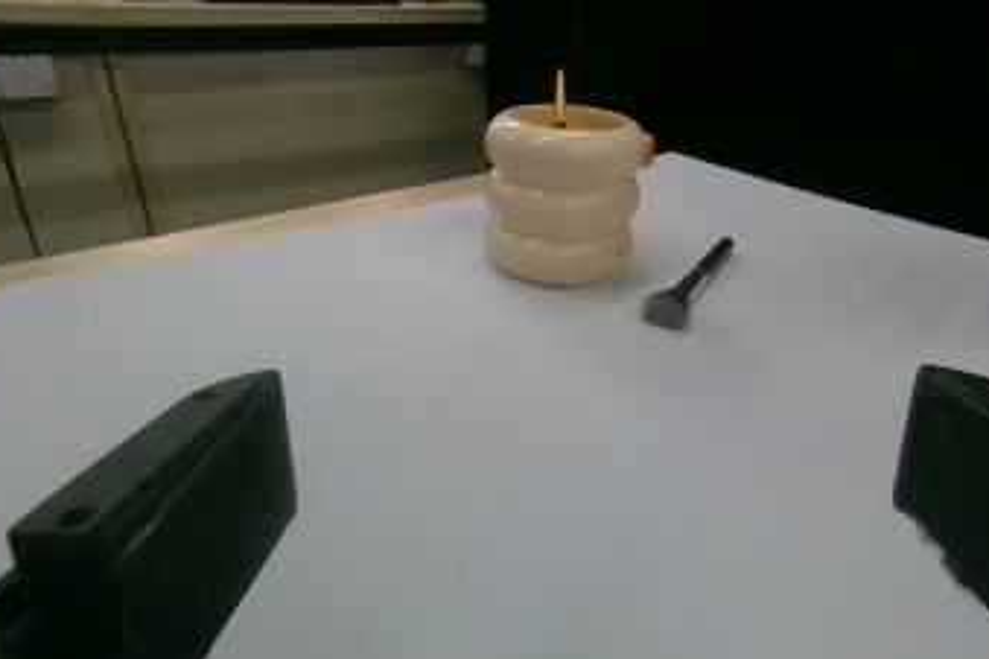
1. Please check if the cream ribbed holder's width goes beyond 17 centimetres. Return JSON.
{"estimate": false}
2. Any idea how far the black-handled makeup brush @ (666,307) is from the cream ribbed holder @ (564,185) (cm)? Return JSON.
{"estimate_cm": 9.4}
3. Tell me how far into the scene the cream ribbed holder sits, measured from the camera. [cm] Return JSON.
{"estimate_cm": 37.6}
